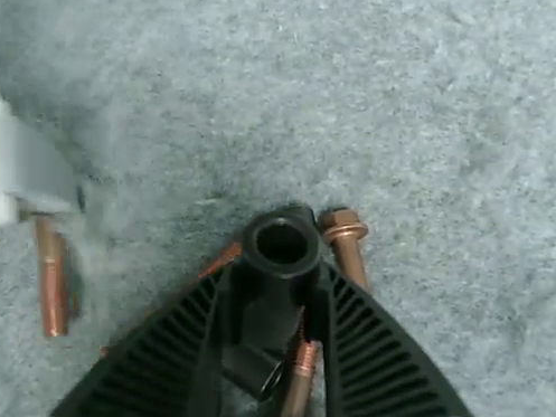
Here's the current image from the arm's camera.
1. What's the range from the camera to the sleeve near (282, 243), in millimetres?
~129 mm
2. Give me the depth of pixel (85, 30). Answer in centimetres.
~29.3 cm
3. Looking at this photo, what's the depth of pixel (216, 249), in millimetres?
~218 mm
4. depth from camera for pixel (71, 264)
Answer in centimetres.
~22.6 cm
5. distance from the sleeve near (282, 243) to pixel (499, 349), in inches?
~4.2 in
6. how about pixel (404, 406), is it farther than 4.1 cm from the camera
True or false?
true
